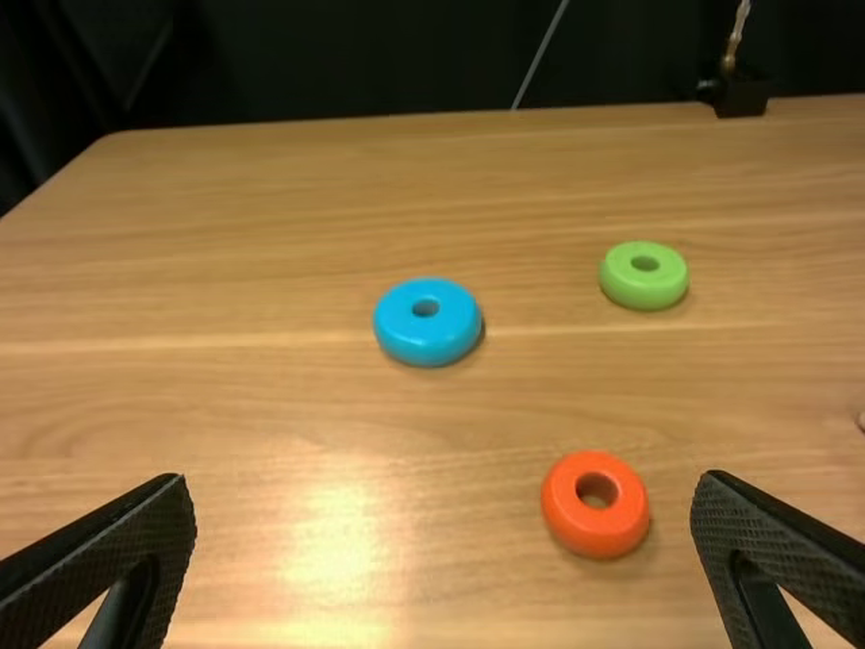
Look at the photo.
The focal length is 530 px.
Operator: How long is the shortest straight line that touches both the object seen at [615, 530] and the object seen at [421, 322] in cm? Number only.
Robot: 9
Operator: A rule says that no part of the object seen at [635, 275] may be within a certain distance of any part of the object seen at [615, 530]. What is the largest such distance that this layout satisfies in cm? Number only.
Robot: 12
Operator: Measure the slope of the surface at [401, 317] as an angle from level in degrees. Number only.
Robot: 1
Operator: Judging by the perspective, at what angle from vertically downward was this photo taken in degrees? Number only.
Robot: 48
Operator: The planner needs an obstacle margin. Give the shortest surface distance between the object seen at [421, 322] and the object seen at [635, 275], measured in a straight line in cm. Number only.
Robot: 8
